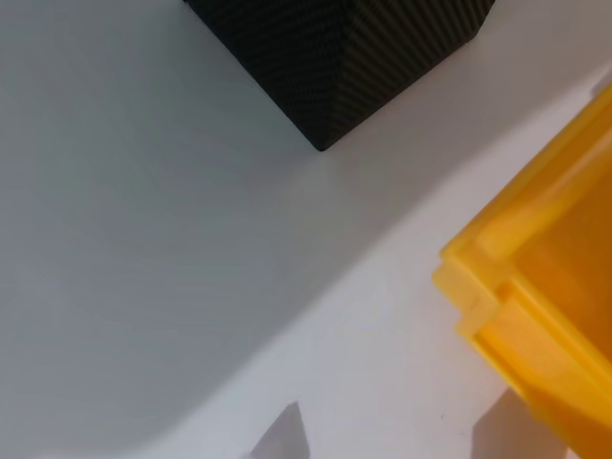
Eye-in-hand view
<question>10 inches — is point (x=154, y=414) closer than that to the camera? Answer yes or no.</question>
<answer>yes</answer>
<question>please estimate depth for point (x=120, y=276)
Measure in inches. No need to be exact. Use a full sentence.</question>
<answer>In camera coordinates, point (x=120, y=276) has a depth of 8 inches.</answer>
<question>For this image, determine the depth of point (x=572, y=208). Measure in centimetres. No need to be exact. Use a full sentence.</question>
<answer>Seen from the camera, point (x=572, y=208) lies at a depth of 21 centimetres.</answer>
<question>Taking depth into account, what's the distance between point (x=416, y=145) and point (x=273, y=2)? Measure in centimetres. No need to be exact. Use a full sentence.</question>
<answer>The estimated distance from point (x=273, y=2) to point (x=416, y=145) is 7 centimetres.</answer>
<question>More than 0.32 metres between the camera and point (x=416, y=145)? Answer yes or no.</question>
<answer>no</answer>
